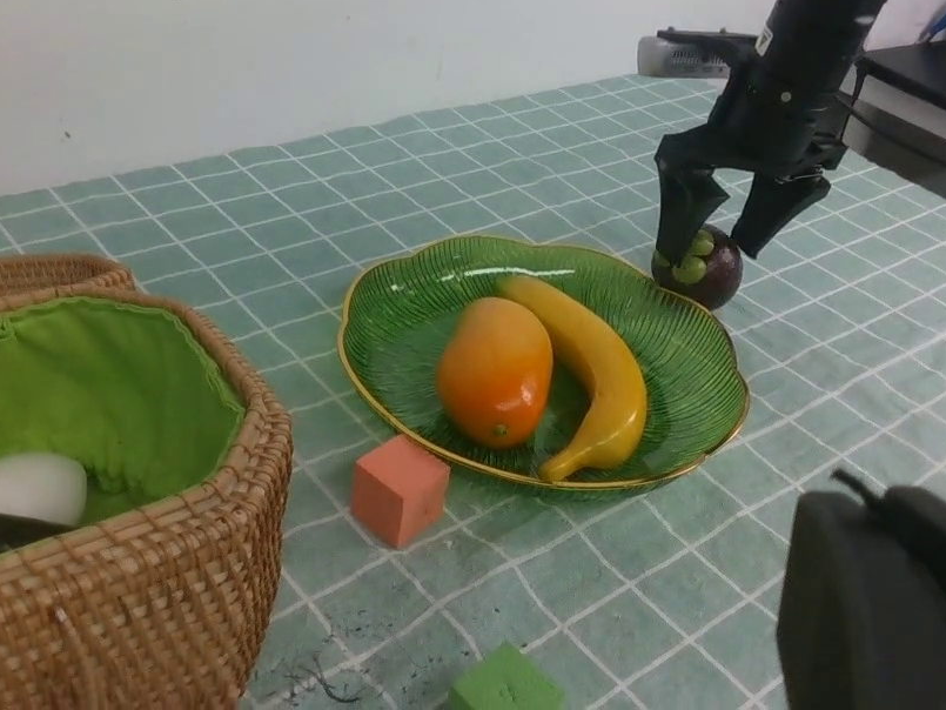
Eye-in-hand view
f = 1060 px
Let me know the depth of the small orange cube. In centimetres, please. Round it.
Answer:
approximately 54 cm
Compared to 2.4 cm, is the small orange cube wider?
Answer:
yes
